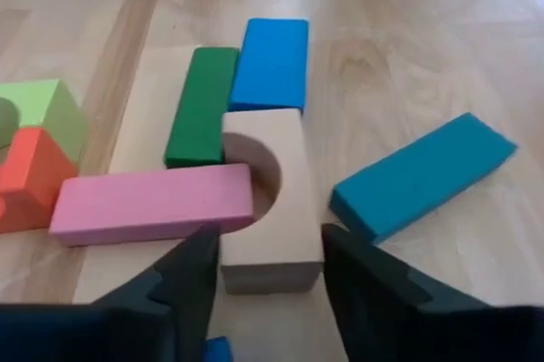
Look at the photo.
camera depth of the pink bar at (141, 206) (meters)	0.123
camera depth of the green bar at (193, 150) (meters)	0.134
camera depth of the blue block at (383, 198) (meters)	0.120
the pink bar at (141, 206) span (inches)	2.9
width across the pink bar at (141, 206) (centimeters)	2.6
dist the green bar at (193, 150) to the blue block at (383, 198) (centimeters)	7.4
